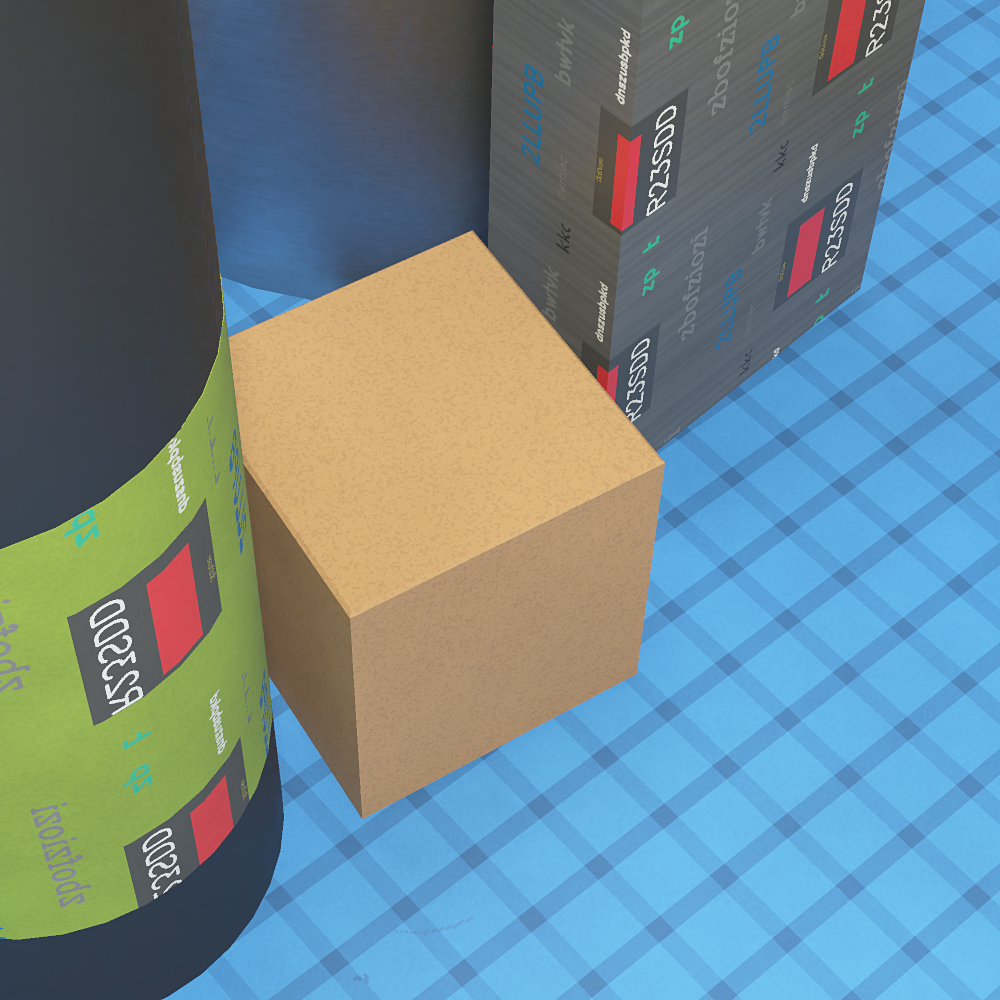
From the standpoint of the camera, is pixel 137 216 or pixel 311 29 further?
pixel 311 29

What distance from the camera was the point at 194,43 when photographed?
1.558 ft

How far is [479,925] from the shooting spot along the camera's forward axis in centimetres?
43.7

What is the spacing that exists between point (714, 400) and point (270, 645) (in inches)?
4.94

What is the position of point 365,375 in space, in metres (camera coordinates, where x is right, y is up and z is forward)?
(-0.026, 0.024, 0.422)

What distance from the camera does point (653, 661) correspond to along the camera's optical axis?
47.5 centimetres

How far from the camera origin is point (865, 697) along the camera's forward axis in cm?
47.1

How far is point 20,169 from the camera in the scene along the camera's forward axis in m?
0.252

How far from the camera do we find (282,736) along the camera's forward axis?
0.462 meters

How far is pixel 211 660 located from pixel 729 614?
15.6cm

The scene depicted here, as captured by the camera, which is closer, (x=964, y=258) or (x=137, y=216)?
(x=137, y=216)

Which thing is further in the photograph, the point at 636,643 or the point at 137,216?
the point at 636,643

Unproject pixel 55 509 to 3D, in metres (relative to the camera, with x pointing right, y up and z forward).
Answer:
(-0.060, -0.001, 0.300)

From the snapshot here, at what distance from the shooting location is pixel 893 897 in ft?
1.453

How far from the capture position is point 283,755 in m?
0.459

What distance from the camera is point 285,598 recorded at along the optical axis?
426 mm

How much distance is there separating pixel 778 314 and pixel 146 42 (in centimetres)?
27.1

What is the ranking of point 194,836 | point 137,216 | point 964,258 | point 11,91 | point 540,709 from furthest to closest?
1. point 964,258
2. point 540,709
3. point 194,836
4. point 137,216
5. point 11,91

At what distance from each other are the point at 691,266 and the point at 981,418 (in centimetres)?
9.6

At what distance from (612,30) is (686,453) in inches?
5.43

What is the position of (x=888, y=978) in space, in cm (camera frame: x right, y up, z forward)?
(7.6, -9.4, 43.3)

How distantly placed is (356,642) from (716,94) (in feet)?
0.413

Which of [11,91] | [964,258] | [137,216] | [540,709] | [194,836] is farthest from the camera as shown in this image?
[964,258]
